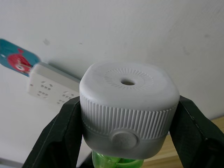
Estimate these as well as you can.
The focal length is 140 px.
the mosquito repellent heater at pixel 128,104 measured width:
5.0cm.
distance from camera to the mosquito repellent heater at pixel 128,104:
6.4cm.
